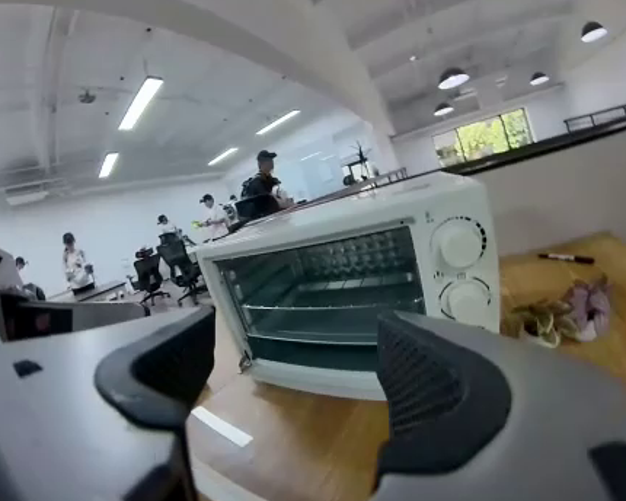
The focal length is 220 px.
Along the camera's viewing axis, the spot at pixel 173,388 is 0.07 m out.
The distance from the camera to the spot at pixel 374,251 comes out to 0.49 m.
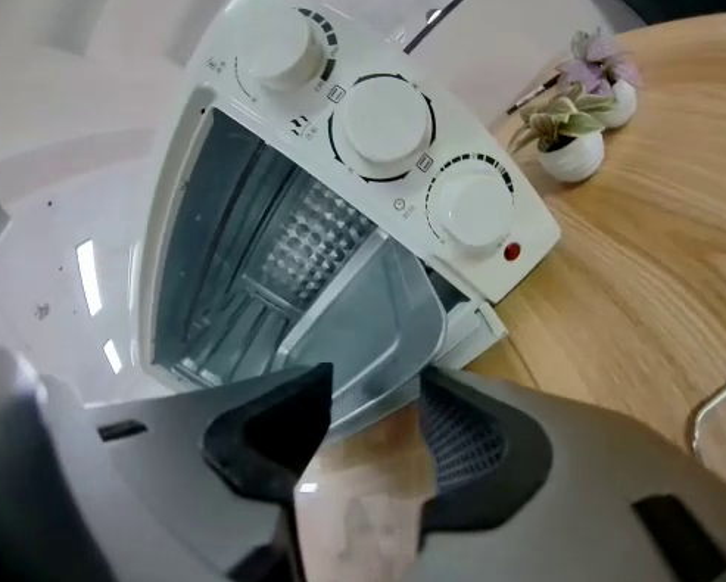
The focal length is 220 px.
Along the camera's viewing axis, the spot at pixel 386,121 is 0.08 m out.
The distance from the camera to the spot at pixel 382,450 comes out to 0.18 m.
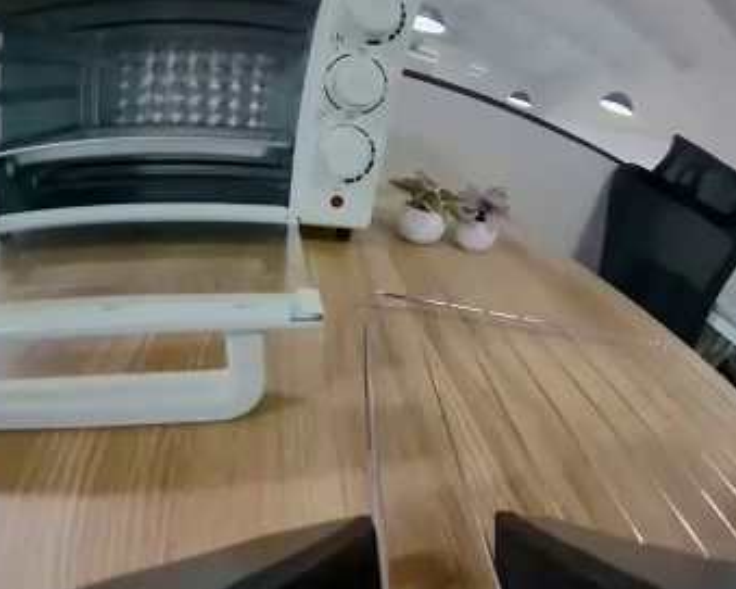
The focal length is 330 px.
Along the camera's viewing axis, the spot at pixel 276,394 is 0.16 m out.
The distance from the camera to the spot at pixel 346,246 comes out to 0.35 m.
